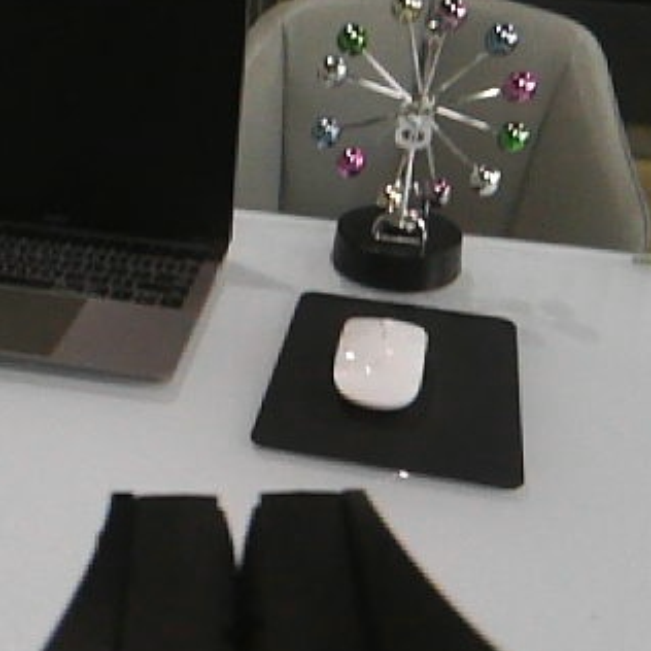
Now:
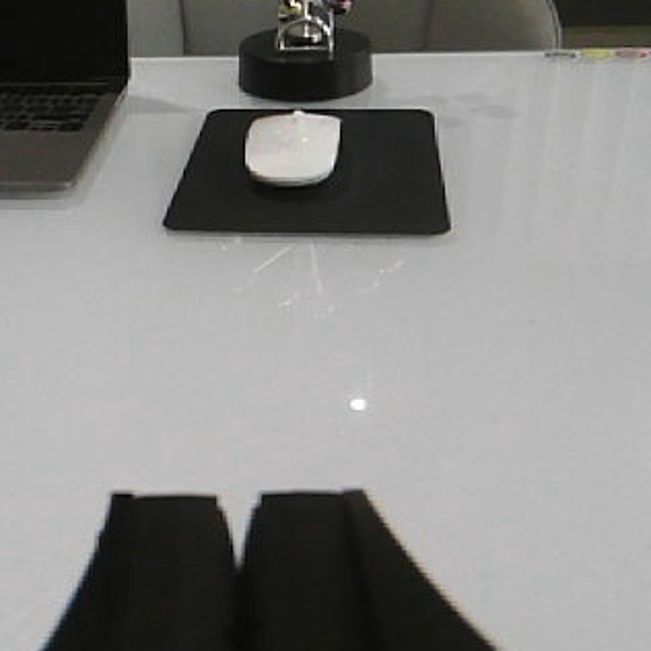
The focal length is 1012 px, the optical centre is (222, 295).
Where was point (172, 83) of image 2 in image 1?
[270, 248]
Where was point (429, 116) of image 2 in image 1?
[513, 329]
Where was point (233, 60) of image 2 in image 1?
[330, 228]
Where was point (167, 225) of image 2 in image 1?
[255, 439]
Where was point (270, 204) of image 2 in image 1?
[354, 427]
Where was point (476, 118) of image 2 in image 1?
[559, 337]
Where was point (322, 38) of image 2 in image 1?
[416, 229]
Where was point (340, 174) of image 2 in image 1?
[423, 399]
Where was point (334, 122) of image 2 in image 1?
[421, 338]
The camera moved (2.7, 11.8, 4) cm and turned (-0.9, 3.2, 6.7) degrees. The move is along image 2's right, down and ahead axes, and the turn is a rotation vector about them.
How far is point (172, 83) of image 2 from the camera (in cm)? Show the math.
Same point in image 1: (270, 248)
Lens distortion: small
Without the rotation = (270, 248) rotated by (0.9, -3.2, -6.7) degrees = (207, 230)
Disparity in y = 230 - 83 = 147 px
Pixels from centre = 230 - 295 = -65 px
Depth = (focal length * move down - pixels from centre * move ahead) / disparity = (1012 * 11.8 - (-65) * 4) / 147 = (11941.6 - (-260)) / 147 = 12201.6 / 147 = 83.0 cm
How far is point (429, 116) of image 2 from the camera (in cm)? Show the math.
Same point in image 1: (513, 329)
Lens distortion: small
Without the rotation = (513, 329) rotated by (0.9, -3.2, -6.7) degrees = (454, 282)
Disparity in y = 282 - 116 = 166 px
Pixels from centre = 282 - 295 = -13 px
Depth = (focal length * move down - pixels from centre * move ahead) / disparity = (1012 * 11.8 - (-13) * 4) / 166 = (11941.6 - (-52)) / 166 = 11993.6 / 166 = 72.3 cm
